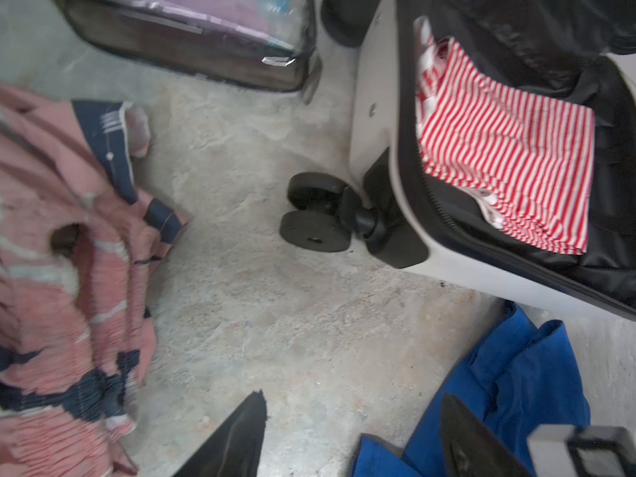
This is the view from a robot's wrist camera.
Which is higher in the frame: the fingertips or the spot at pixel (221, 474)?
The fingertips.
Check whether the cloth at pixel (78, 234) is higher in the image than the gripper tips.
Yes.
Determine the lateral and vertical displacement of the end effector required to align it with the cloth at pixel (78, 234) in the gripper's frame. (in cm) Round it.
15 cm to the left, then 3 cm up.
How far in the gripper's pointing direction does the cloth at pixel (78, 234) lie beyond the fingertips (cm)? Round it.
8 cm.
